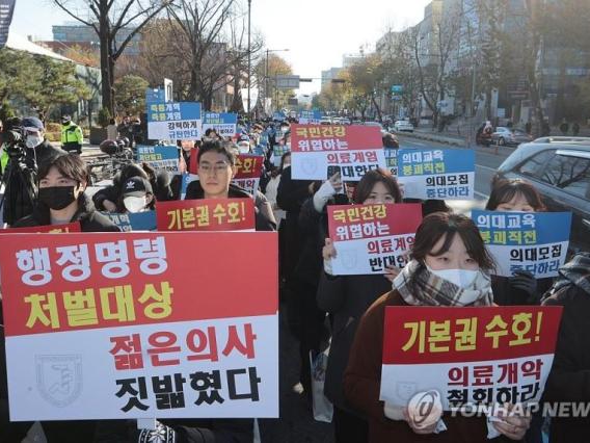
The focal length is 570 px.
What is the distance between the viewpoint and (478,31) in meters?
48.8

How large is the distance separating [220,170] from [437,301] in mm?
2143

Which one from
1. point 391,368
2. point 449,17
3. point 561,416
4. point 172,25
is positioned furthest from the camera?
point 449,17

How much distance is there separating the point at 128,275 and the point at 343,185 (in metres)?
2.86

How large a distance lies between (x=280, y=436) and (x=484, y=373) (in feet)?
7.19

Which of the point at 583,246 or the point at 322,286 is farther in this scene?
the point at 583,246

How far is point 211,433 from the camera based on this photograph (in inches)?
77.1

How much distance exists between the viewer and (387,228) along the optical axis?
10.1ft

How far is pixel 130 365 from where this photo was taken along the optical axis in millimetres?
1811

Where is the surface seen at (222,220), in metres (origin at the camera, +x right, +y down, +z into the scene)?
(-0.42, 0.00, 3.33)

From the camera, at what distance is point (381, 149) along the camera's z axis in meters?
5.16

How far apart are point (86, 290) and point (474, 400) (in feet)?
4.30

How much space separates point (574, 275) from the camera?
2188 mm

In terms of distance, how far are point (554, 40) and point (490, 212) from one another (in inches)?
1254

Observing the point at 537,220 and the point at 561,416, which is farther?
the point at 537,220

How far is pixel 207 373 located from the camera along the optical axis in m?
1.83

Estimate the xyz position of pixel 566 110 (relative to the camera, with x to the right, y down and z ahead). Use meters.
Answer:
(22.45, -9.15, 47.85)

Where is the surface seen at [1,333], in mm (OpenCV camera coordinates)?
(-1027, 391, 1982)

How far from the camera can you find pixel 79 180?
3342 millimetres

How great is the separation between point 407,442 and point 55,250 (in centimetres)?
137

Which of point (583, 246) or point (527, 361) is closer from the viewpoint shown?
point (527, 361)

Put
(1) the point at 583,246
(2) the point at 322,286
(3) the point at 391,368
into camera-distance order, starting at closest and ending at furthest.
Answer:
(3) the point at 391,368, (2) the point at 322,286, (1) the point at 583,246

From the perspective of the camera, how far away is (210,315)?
1835mm
